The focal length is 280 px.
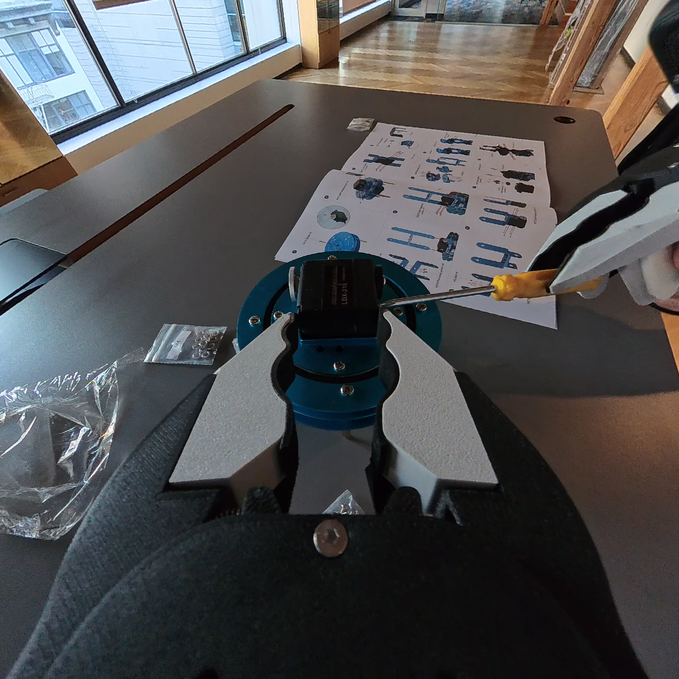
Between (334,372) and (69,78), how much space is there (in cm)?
426.9

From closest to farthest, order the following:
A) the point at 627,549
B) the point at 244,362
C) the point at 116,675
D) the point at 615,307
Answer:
1. the point at 116,675
2. the point at 244,362
3. the point at 627,549
4. the point at 615,307

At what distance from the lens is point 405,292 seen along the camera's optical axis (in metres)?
0.181

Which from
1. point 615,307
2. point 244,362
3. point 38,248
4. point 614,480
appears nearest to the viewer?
point 244,362

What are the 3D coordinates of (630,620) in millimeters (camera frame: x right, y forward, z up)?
(150, 146, -144)

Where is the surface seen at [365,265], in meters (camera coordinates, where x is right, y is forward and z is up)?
(0.014, 0.156, 0.041)

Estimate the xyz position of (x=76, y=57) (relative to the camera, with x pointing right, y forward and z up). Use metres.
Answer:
(-2.424, 2.626, 2.603)

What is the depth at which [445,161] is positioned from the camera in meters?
0.440

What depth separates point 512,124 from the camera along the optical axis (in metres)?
0.521

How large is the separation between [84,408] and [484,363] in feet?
1.040

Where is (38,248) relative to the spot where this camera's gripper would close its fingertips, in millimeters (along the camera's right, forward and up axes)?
(-355, 183, 94)

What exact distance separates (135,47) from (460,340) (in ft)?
15.427

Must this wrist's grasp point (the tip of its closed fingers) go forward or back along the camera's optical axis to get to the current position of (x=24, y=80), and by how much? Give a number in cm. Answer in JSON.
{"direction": "forward", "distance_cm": 222.8}

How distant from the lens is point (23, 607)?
15.4 centimetres

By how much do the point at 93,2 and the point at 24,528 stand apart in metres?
4.206

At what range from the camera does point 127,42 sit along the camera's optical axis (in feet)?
9.601

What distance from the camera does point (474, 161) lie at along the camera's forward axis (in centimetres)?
44.0

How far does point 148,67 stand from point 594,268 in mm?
4785

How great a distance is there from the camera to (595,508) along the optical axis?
0.575 feet

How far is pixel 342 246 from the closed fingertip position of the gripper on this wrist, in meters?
0.192

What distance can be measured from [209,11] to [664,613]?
5776mm

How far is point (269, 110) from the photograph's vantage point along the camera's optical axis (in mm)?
586

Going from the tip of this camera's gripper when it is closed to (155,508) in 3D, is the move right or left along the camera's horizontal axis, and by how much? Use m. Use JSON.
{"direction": "left", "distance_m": 0.037}

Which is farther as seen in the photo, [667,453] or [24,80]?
[24,80]

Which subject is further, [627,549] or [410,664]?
[627,549]

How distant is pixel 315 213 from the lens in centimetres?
35.1

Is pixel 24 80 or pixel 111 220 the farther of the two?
pixel 24 80
